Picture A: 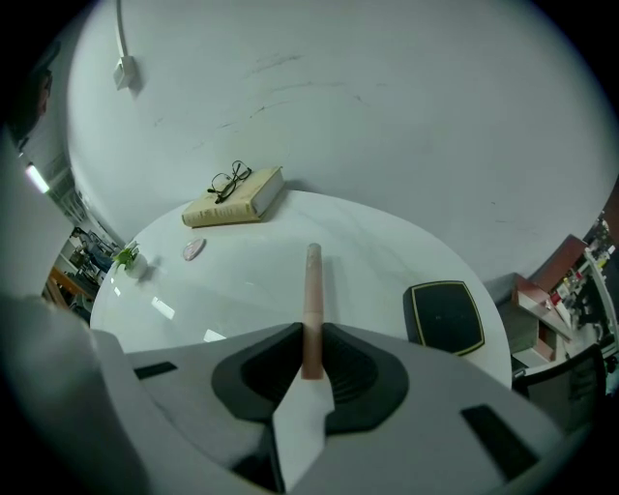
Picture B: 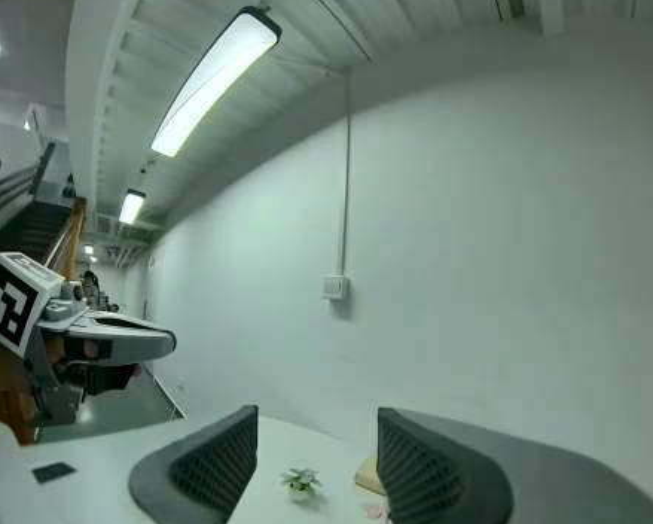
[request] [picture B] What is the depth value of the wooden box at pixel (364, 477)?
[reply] Depth: 17.6 inches.
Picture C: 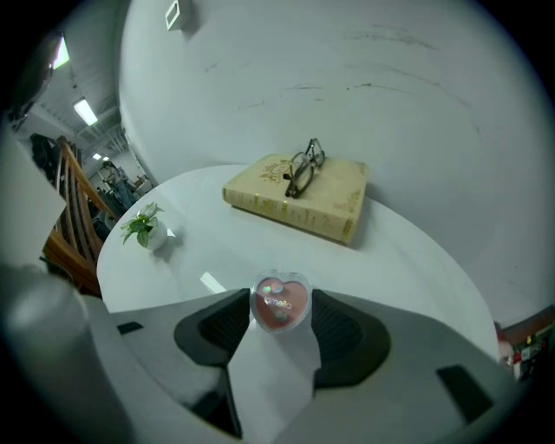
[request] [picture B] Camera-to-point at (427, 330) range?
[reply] Its depth is about 25.1 inches.
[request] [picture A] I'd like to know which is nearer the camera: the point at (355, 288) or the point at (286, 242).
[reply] That would be the point at (355, 288).
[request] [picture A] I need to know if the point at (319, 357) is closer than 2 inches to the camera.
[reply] No
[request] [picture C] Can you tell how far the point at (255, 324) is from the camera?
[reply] I'd estimate 4.5 inches.
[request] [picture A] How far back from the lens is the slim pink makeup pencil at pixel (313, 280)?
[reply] The slim pink makeup pencil at pixel (313, 280) sits about 5.1 inches away.
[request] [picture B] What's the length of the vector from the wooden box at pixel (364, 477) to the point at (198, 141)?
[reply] Best guess: 93.9 inches.
